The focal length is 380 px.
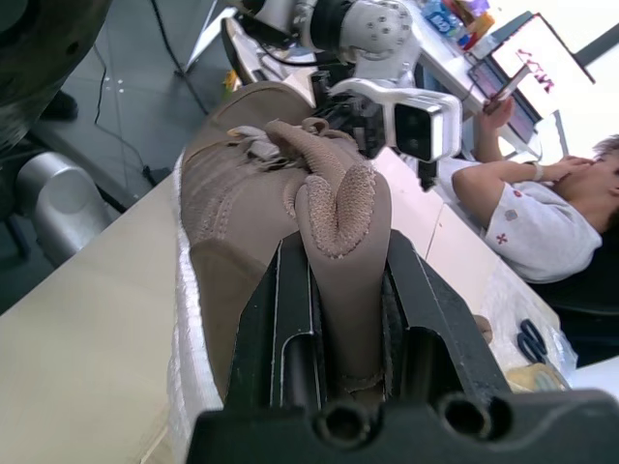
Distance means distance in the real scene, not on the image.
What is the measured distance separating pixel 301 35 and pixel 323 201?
362 millimetres

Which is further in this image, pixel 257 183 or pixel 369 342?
pixel 257 183

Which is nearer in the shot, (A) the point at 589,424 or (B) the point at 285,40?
(A) the point at 589,424

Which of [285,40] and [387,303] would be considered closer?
[387,303]

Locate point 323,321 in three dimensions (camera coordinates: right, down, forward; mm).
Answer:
(2, 17, 74)

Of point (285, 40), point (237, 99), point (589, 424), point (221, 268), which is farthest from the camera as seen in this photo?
point (285, 40)

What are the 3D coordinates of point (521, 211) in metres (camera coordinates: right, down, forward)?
(0.488, -0.051, 0.872)

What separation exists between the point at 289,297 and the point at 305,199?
2.3cm

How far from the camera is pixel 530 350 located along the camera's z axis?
692mm

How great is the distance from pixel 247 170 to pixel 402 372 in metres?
0.11

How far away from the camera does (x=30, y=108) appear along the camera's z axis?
0.933 ft

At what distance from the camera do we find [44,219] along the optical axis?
495mm

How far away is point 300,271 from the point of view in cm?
7.3

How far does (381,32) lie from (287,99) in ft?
0.46

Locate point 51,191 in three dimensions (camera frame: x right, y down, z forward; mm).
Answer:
(-340, -54, 490)

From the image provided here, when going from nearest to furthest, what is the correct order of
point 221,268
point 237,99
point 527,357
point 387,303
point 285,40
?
point 387,303 < point 221,268 < point 237,99 < point 285,40 < point 527,357

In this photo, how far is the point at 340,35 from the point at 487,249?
610 mm

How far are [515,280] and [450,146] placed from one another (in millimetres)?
645

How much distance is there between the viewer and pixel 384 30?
1.146 feet

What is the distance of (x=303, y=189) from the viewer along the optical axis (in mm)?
84

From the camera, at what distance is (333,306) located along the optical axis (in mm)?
72

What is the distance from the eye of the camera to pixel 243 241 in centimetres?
10.8

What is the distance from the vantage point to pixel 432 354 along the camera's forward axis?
0.06m
